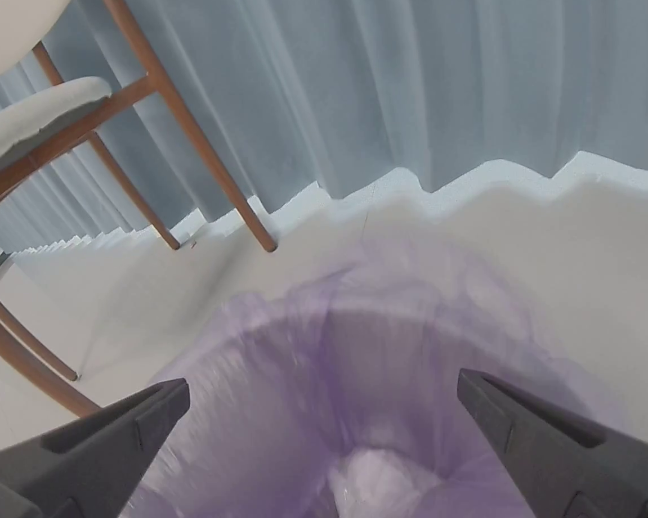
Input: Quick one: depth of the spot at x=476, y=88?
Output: Estimated at 0.397 m.
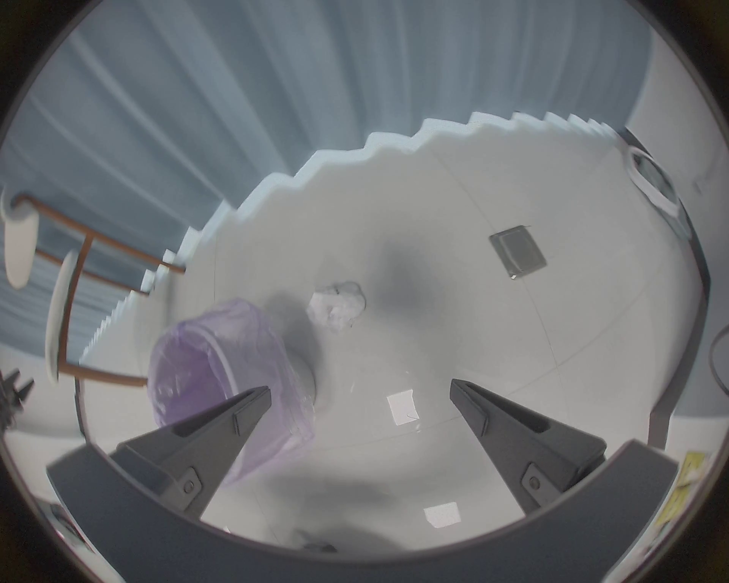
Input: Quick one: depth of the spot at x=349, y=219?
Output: Estimated at 0.487 m.
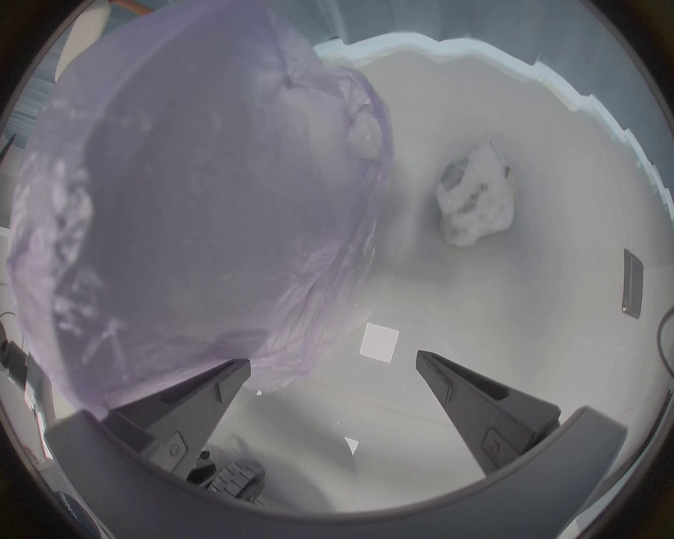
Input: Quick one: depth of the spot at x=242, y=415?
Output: Estimated at 0.282 m.
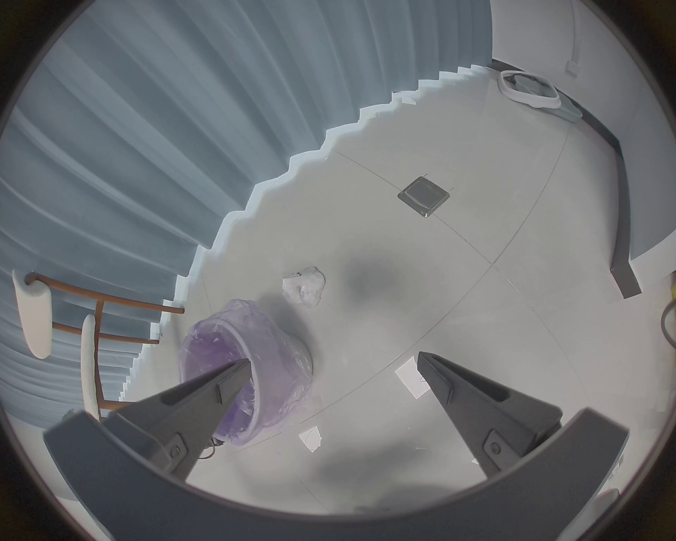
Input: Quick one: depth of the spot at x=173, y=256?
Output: Estimated at 0.607 m.
